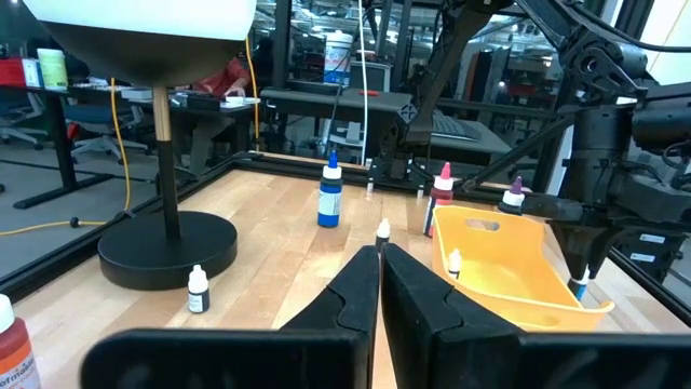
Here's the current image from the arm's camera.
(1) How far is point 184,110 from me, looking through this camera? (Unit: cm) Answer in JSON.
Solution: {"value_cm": 162.0}
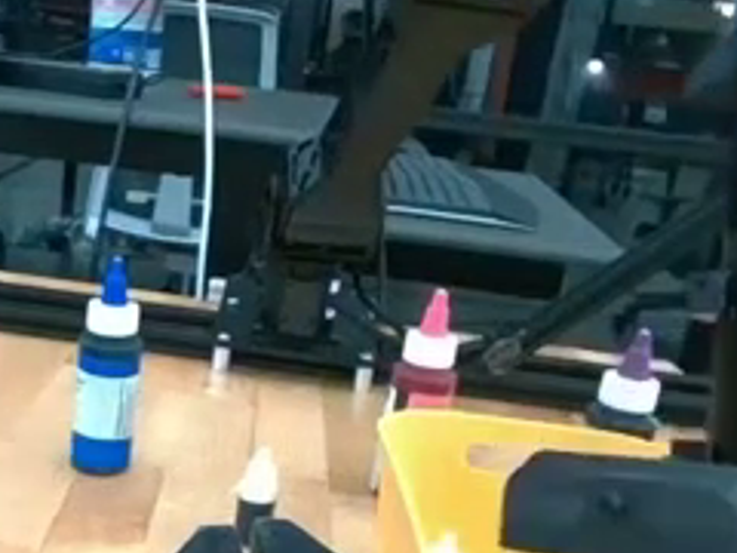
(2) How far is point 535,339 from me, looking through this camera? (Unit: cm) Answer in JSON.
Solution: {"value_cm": 79.6}
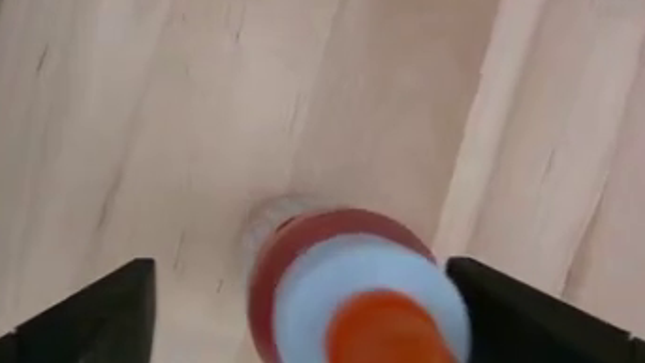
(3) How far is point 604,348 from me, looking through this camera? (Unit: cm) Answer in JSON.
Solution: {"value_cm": 7.5}
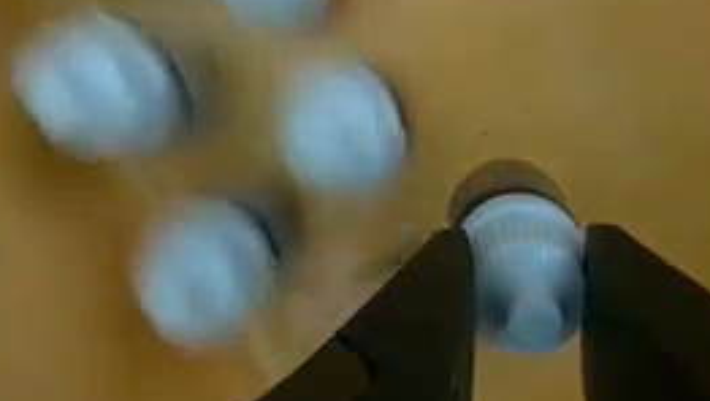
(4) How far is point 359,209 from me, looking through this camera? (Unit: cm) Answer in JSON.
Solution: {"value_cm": 15.8}
